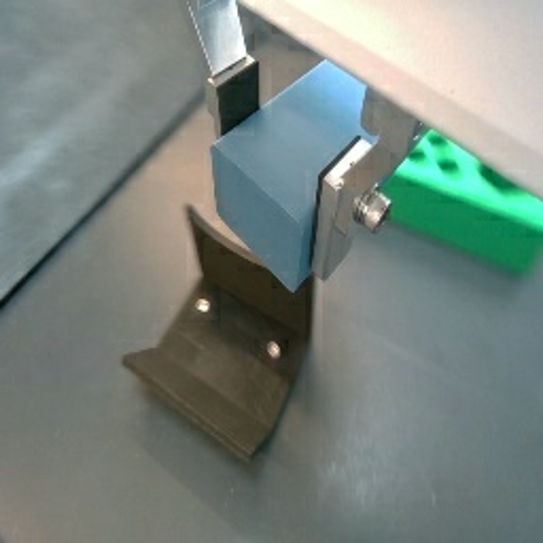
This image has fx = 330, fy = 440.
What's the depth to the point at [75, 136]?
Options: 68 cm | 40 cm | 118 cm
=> 40 cm
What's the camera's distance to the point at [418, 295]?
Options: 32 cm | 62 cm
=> 32 cm
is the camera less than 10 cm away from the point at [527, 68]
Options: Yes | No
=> Yes
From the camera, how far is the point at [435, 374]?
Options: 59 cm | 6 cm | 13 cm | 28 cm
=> 28 cm
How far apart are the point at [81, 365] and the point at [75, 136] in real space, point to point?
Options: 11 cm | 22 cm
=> 22 cm
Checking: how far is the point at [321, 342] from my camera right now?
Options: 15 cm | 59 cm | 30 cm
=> 30 cm
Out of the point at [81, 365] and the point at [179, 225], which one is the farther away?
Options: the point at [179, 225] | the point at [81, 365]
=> the point at [179, 225]
